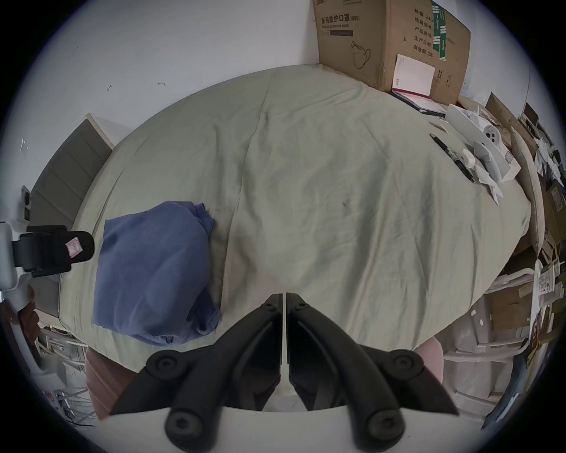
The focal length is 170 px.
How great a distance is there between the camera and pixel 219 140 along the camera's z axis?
299 millimetres

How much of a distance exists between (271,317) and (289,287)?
8.1 cm

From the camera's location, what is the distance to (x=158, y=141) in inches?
15.59

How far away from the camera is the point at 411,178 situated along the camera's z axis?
0.637 ft

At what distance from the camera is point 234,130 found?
0.309 meters

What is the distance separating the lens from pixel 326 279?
0.505 ft

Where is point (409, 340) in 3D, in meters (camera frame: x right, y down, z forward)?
(0.126, 0.113, 0.110)

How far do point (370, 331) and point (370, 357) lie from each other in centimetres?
10.1

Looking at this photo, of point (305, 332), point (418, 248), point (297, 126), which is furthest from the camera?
point (297, 126)

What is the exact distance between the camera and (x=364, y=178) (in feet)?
0.669

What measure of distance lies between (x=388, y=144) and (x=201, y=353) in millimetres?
346

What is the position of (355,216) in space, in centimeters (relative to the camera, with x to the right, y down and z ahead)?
(8.4, -1.2, 18.0)

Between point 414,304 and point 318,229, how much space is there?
134 mm

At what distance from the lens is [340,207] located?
0.618 ft

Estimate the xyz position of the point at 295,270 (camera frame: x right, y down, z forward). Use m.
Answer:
(0.012, 0.043, 0.163)

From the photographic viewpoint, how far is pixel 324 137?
25.5 centimetres

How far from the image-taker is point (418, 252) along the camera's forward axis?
0.485 ft

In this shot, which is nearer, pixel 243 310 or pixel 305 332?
pixel 305 332

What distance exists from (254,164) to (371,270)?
213 mm

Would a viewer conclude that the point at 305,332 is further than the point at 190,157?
No

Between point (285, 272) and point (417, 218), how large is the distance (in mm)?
175

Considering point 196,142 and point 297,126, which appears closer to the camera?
point 297,126

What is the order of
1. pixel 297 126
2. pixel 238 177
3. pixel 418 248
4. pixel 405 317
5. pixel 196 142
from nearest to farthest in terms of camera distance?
pixel 405 317 < pixel 418 248 < pixel 238 177 < pixel 297 126 < pixel 196 142
